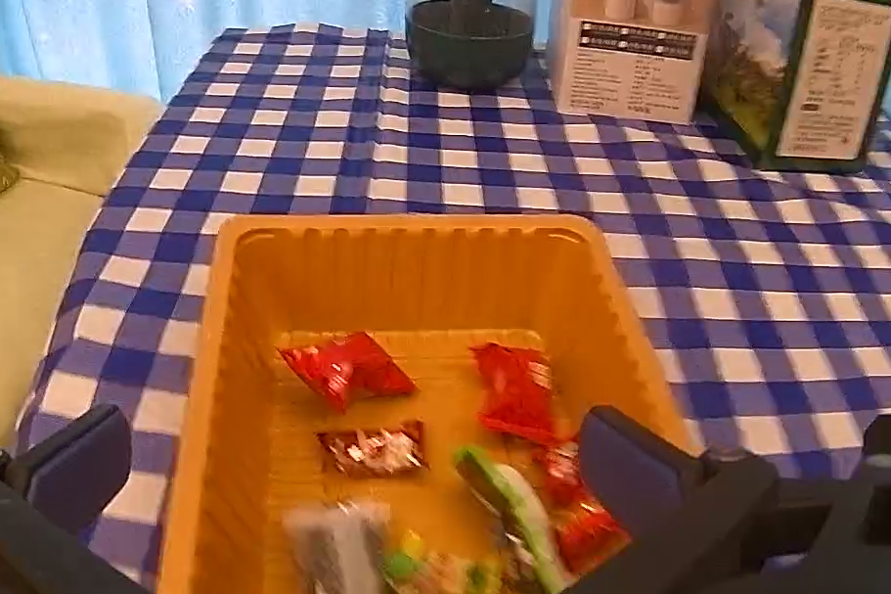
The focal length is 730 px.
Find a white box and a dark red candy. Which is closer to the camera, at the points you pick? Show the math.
White box: pixel (631, 9), depth ~ 59.0 cm
Dark red candy: pixel (374, 451), depth ~ 33.9 cm
Depths: 33.9 < 59.0
Closer to the camera: dark red candy
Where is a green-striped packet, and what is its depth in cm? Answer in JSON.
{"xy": [509, 498], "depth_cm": 29.6}
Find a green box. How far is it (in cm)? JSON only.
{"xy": [807, 38], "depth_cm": 50.2}
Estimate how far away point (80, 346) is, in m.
0.404
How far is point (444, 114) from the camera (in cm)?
64.7
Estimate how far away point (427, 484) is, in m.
0.340
